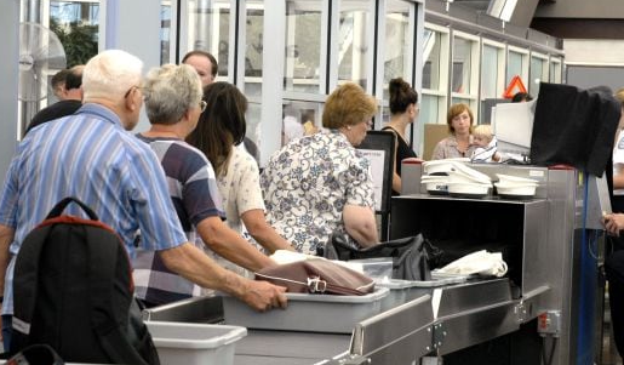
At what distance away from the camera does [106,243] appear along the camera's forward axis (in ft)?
9.52

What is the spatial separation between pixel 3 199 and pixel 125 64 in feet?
1.76

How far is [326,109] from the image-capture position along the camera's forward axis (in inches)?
241

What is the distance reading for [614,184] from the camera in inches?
347

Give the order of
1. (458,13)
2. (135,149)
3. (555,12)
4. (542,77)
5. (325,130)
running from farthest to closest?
1. (555,12)
2. (542,77)
3. (458,13)
4. (325,130)
5. (135,149)

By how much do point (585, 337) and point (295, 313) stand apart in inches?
137

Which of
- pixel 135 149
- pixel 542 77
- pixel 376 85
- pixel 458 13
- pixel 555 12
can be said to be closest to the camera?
pixel 135 149

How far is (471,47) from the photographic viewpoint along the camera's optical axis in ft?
52.7

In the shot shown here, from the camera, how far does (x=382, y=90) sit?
10337 mm

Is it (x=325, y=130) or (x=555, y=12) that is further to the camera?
(x=555, y=12)

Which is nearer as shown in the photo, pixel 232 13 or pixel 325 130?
pixel 325 130

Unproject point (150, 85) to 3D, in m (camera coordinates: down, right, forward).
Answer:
(-0.30, -0.50, 4.59)

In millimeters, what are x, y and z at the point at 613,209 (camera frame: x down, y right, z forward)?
(163, 1841, 8950)

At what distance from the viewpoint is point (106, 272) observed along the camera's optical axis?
2882mm

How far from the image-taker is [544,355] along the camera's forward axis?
6821mm

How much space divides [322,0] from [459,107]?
2.83 metres

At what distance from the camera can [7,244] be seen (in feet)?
13.8

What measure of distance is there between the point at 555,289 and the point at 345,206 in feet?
4.63

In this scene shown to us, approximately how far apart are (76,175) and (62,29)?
771 centimetres

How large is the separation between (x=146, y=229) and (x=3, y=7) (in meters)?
2.67

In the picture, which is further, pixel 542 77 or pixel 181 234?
pixel 542 77

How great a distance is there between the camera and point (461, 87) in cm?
1572

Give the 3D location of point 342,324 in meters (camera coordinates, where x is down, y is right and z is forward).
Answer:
(0.41, 0.09, 4.22)
